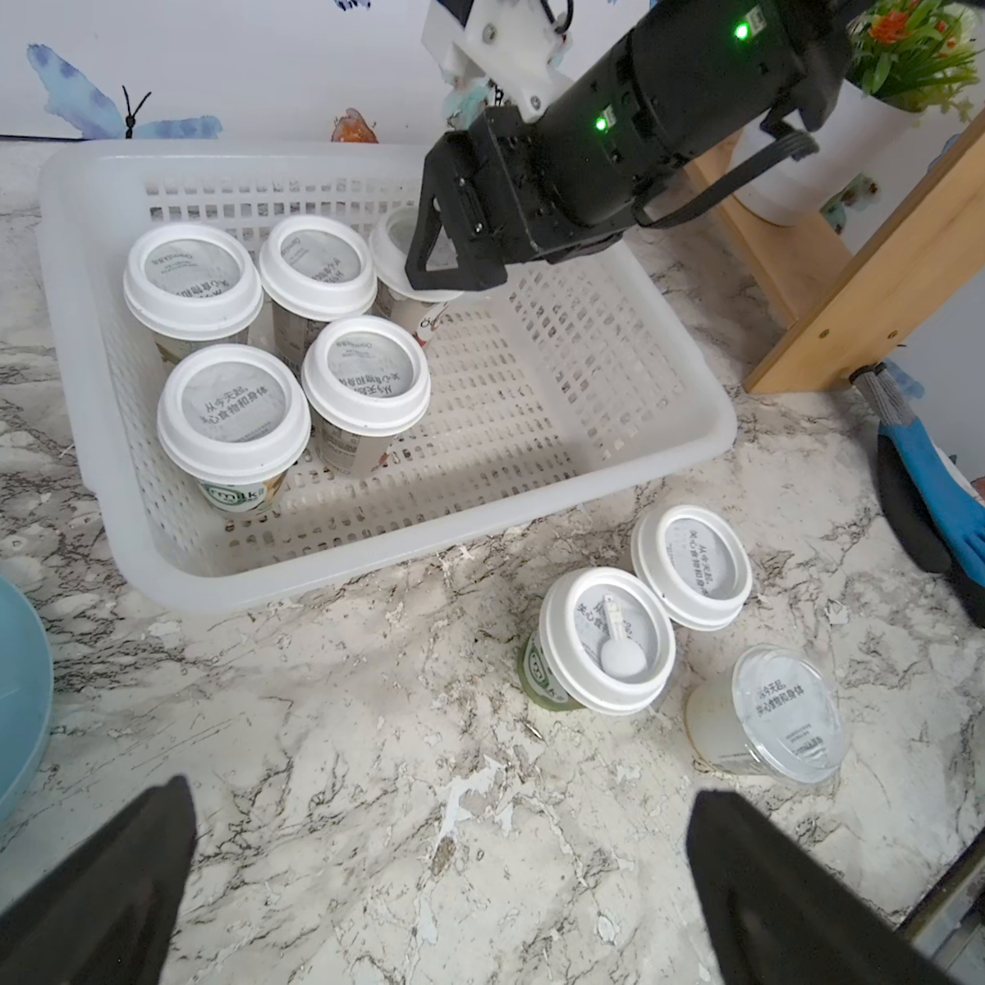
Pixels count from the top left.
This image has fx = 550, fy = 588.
If the yogurt cup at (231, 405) were pushed sideways toward the image's nearest edge, would it go right or left? Left.
If the image were mistakenly rotated a full 360 degrees, which side of centre would the yogurt cup land on, right or left? Left.
